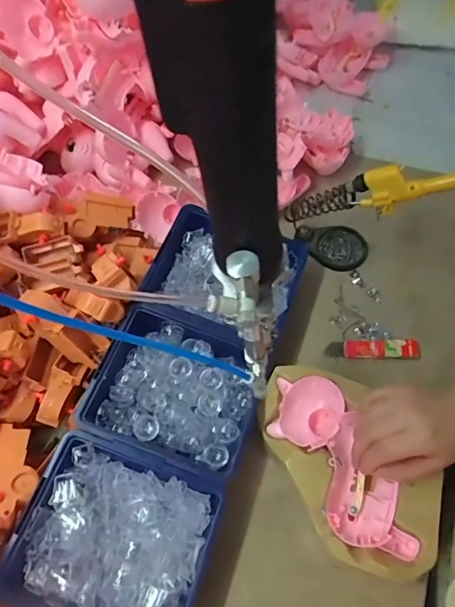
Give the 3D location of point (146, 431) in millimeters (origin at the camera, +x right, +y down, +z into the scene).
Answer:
(-81, 129, 443)

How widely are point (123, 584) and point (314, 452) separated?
7.98 inches

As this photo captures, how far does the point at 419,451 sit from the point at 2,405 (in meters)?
0.395

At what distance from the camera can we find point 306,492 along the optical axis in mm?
402

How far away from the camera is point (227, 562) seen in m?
0.417

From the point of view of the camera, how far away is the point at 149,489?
0.415m

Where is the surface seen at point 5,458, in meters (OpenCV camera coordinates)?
(-0.209, 0.146, 0.413)

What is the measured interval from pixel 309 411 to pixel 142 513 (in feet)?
0.614

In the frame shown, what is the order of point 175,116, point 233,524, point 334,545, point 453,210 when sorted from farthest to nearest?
1. point 453,210
2. point 233,524
3. point 334,545
4. point 175,116

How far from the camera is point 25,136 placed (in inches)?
21.44

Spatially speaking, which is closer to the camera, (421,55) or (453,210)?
(453,210)

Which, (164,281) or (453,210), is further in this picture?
(453,210)

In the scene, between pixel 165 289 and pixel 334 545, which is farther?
pixel 165 289

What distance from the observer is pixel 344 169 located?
2.132ft

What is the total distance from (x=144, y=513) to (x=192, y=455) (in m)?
0.069

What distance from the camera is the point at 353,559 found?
1.243ft

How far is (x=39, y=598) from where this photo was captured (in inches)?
14.38

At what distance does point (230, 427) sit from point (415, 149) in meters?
0.495

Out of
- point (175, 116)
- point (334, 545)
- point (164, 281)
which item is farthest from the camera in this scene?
point (164, 281)

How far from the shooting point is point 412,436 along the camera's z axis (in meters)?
0.374

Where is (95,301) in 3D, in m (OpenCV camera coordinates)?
(-0.131, -0.002, 0.436)

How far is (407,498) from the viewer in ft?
1.301

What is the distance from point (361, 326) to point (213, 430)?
0.212 metres
